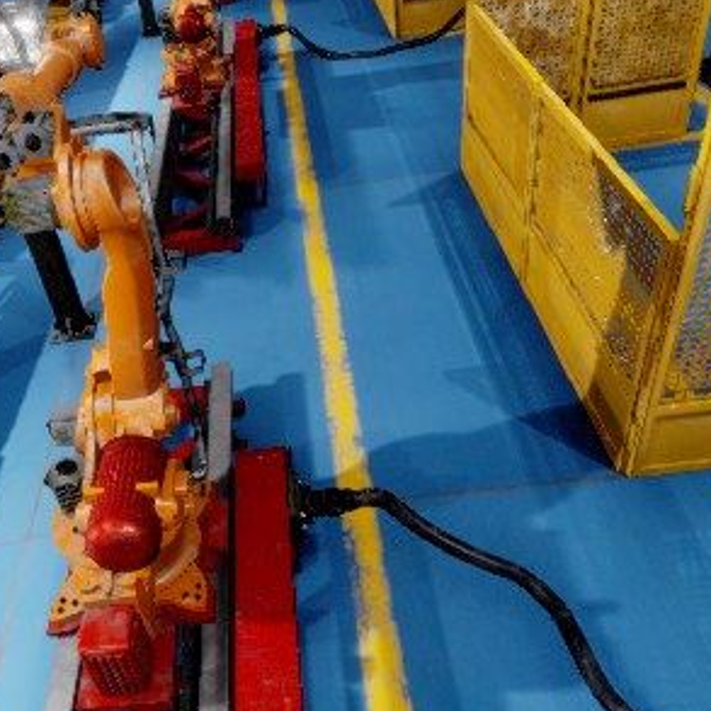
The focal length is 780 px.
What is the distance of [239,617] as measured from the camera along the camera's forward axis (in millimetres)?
3277

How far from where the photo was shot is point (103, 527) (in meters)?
2.91

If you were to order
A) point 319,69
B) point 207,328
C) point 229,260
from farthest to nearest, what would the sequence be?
point 319,69
point 229,260
point 207,328

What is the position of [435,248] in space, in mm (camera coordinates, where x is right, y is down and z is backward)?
(611, -869, -6658)

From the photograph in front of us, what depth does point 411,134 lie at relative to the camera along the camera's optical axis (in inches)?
333

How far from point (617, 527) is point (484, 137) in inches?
147

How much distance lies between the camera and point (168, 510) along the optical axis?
308 centimetres

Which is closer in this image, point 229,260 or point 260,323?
point 260,323

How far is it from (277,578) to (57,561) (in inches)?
65.0

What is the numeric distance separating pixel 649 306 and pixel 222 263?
3.77 m

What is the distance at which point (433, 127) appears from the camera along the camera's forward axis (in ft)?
28.0

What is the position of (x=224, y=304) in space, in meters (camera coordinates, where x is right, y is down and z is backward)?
(-1.10, -0.41, -6.25)

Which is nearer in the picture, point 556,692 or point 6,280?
point 556,692

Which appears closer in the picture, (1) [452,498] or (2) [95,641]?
(2) [95,641]

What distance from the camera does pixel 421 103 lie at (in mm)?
9082

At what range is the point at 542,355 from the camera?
18.0ft

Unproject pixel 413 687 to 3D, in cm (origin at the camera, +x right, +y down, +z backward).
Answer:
(25, 156, -365)

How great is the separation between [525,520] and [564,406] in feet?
3.19

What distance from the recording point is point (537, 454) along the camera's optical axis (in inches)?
188

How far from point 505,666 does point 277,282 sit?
366cm

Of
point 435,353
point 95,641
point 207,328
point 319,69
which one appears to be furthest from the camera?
point 319,69

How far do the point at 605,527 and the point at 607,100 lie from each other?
4.61m

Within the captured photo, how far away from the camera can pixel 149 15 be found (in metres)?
12.1
